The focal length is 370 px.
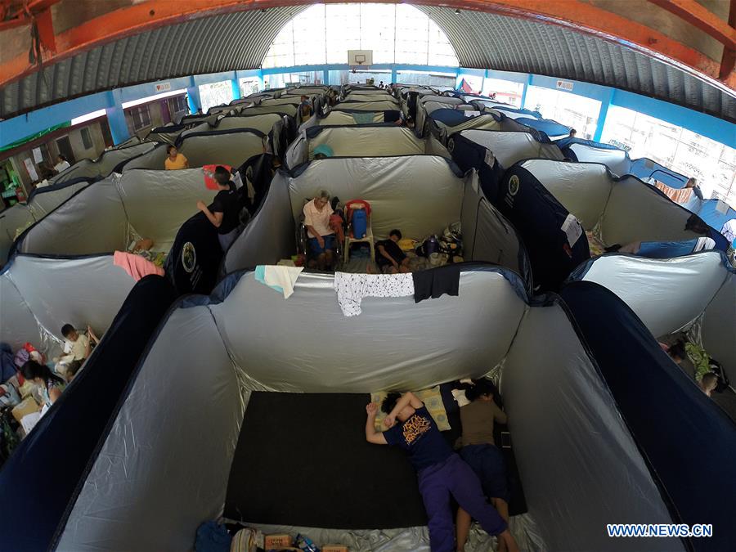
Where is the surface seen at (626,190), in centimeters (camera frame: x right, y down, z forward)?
(315, -104, 451)

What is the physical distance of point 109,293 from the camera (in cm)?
306

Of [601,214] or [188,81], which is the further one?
[188,81]

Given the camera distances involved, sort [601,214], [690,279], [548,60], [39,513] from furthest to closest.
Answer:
[548,60] > [601,214] > [690,279] > [39,513]

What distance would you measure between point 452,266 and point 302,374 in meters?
1.47

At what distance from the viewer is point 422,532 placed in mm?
2344

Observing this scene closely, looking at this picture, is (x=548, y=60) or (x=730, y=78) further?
(x=548, y=60)

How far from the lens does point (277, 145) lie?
23.1 feet

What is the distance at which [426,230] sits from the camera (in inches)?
202

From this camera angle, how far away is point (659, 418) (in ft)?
5.43

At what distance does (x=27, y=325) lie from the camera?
3.36m

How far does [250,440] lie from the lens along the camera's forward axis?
283 cm

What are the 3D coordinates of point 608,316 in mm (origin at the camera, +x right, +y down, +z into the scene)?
(1365, 232, 2102)

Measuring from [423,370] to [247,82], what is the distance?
22.5 meters

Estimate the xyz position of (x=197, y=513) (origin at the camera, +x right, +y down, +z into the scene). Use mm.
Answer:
(-1026, 1427, 2225)

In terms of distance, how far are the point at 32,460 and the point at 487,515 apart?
93.0 inches

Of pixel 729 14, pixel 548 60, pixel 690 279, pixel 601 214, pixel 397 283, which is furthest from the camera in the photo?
pixel 548 60

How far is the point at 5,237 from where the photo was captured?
4.31m

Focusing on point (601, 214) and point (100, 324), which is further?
point (601, 214)

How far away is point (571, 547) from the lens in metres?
1.95

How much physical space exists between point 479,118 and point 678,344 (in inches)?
225

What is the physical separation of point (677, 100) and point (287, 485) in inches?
427

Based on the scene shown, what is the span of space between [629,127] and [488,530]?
1194 cm
